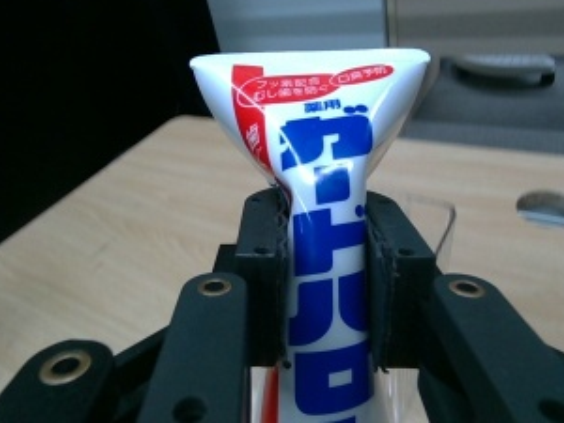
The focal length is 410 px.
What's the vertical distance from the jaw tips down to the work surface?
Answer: 19.8 cm
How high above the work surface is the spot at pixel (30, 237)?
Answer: 0.0 cm
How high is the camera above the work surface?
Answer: 27.2 cm
